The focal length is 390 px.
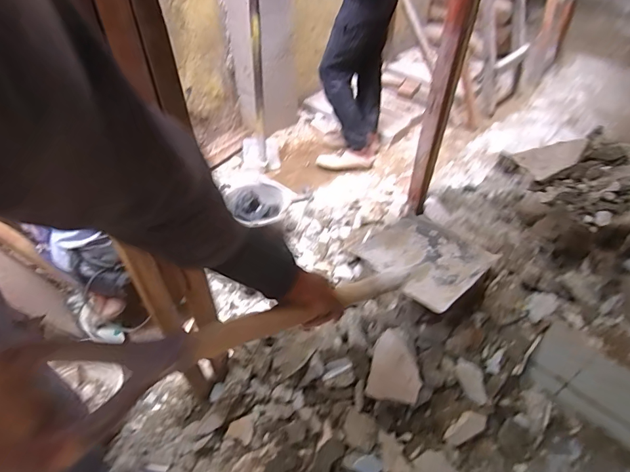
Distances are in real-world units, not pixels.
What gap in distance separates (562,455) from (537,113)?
183.6cm

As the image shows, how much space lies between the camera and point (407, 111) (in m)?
2.077

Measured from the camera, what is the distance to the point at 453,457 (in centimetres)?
82.7

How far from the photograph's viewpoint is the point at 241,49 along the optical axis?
1715 mm

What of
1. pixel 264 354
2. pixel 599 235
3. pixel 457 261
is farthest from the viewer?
pixel 599 235

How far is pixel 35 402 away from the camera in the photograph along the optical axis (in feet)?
0.991

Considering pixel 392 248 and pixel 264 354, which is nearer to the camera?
pixel 392 248

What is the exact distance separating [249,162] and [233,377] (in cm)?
102.3

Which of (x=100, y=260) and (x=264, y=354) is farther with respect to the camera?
(x=264, y=354)

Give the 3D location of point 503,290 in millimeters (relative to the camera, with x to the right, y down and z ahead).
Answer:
(467, 136, 975)

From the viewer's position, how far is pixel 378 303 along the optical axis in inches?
49.99

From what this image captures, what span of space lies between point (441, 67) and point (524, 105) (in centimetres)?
142.7

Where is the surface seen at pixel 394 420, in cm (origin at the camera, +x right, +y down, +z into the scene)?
(18.8, 43.9, 93.7)

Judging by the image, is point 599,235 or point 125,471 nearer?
point 125,471

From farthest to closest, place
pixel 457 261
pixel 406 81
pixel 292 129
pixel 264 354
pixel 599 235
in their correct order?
pixel 406 81, pixel 292 129, pixel 599 235, pixel 264 354, pixel 457 261

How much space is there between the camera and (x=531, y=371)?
1.053 m

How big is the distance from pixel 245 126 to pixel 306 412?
1395 mm

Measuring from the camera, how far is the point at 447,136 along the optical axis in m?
1.982

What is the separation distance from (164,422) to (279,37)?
154.1 cm

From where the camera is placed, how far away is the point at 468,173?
181.1 centimetres

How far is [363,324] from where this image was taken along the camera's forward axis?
106.5 cm

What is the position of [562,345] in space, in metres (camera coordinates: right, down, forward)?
(0.586, 0.260, 0.932)

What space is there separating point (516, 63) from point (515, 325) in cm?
179.5
